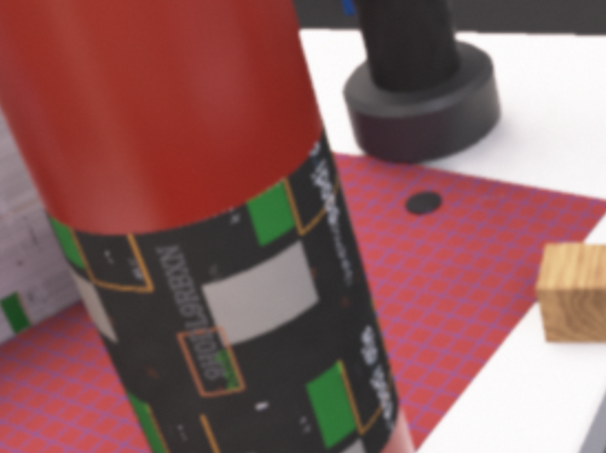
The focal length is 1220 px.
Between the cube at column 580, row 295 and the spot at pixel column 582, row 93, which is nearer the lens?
The cube at column 580, row 295 is closest.
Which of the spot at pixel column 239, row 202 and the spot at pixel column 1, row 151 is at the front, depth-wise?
I'd say the spot at pixel column 239, row 202.
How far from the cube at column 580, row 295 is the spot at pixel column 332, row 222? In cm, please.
That's roughly 15.0 centimetres.
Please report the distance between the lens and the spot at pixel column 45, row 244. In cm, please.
About 59.0 centimetres from the camera.
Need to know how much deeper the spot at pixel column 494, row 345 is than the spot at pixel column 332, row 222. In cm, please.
The spot at pixel column 494, row 345 is 13.4 centimetres farther back.
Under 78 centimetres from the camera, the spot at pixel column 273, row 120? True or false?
true
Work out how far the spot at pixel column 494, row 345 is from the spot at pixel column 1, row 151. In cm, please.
That's roughly 23.6 centimetres.
